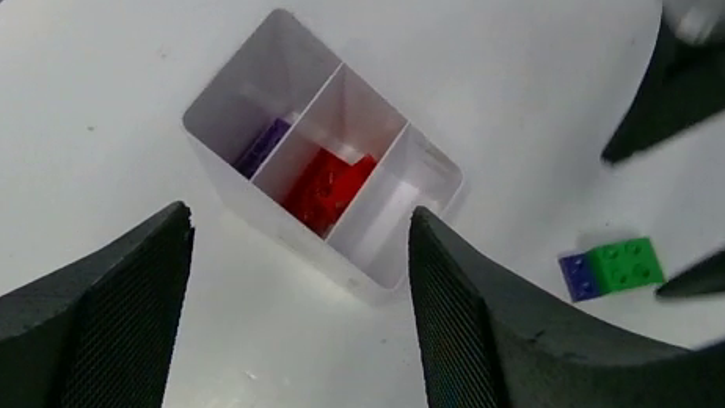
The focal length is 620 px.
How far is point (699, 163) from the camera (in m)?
0.465
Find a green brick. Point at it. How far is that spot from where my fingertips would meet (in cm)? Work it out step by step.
Where the fingertips would meet: at (296, 215), depth ~ 14.9 cm
Green brick: at (625, 264), depth ~ 40.7 cm
Ahead = object depth - fingertip depth = 40.7 - 14.9 = 25.8 cm
Right of the fingertips ~ 20.9 cm
Down from the fingertips ~ 6.4 cm
Distance = sqrt(ahead**2 + right**2 + down**2) = sqrt(25.8**2 + 20.9**2 + 6.4**2) = 33.8 cm
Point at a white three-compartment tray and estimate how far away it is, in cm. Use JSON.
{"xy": [286, 76], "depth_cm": 42.5}
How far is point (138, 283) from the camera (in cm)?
10.7
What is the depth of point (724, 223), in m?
0.447
